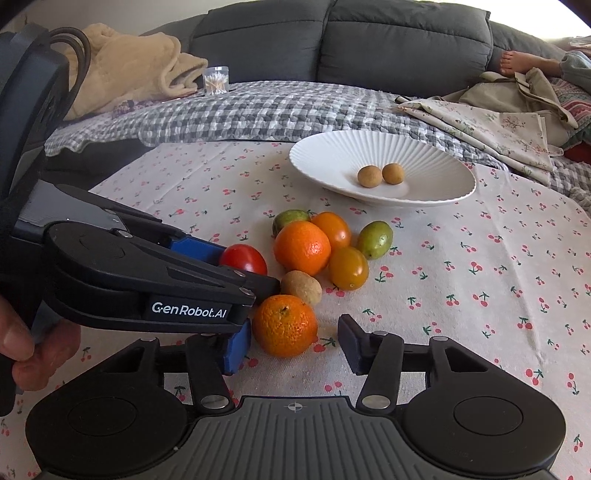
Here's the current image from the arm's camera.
Q: Estimate depth: the red tomato located at <245, 257>.
A: 6.9 inches
Q: Determine the physical width of the yellow-orange tomato located at <347, 264>.
A: 1.1 inches
